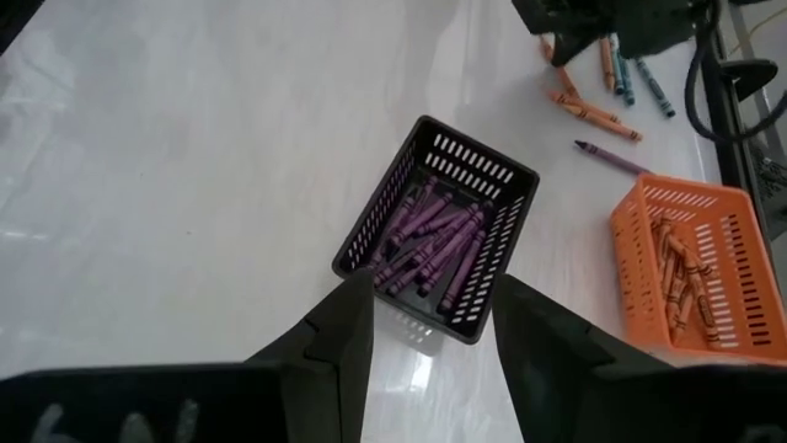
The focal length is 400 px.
Input: is the black basket at (480, 174) on the gripper's right side
Yes or no?
Output: yes
Input: What lateral offset separates the orange basket at (708, 208) from the gripper's fingertips (centimetres)? Use signs: + is right.
Output: 28.8
Input: If we only count the gripper's forward direction, how far is the black basket at (480, 174) from the fingertips (centimetres)?
Output: 25.5
Input: How far must I push the gripper forward so the fingertips line up with the orange basket at (708, 208) (centimetres)?
Output: 26.2
